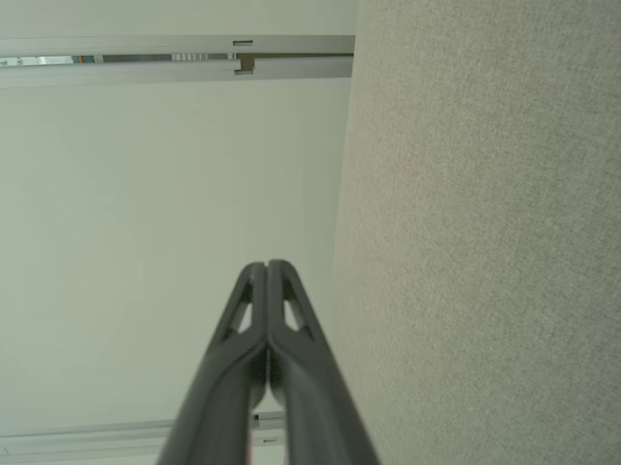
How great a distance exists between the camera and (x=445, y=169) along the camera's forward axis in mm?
314

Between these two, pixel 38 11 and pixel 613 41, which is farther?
pixel 38 11

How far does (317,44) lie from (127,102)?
1.187ft

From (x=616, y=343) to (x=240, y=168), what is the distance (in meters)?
0.77

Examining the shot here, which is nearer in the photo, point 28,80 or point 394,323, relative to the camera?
point 394,323

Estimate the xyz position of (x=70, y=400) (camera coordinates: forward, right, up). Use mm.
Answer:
(1115, -639, -453)

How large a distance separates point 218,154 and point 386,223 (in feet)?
1.79

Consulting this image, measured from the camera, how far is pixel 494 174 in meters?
0.27

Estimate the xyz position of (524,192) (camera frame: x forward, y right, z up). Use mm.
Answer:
(247, 111, 20)

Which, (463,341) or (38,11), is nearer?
(463,341)

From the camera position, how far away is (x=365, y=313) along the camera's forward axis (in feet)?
1.64

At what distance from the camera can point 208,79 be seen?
0.80m

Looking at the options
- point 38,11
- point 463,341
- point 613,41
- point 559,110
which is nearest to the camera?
point 613,41

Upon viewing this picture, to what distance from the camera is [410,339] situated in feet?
1.26

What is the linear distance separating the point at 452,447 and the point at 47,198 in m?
0.84

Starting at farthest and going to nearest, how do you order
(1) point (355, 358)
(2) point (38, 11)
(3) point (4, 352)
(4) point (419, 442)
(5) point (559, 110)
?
(3) point (4, 352), (2) point (38, 11), (1) point (355, 358), (4) point (419, 442), (5) point (559, 110)

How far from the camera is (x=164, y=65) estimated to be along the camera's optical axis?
0.78m

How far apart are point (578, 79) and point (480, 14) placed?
0.08 meters

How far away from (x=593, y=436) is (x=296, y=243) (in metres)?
0.81

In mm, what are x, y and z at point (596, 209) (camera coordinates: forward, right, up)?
(211, 125, 10)

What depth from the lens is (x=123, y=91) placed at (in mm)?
782

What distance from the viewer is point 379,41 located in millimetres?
419

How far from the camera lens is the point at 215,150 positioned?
2.858 feet
